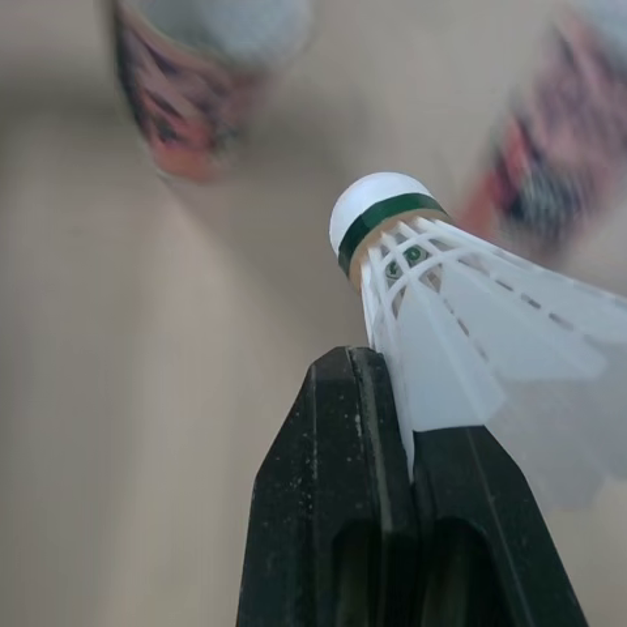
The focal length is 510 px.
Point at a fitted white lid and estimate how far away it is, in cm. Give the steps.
Pixel: (382, 186)
Opposite edges: (329, 228), (411, 178)
Size in the image = √((411 − 329)² + (228 − 178)²) = 96 px
Actual size ≈ 2.2 cm
Distance from the camera = focal length × actual size ÷ size in the image = 510 × 2.2 ÷ 96 = 11.7 cm
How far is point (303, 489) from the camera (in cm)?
6.0
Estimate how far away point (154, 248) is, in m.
0.254
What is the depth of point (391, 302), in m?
0.088
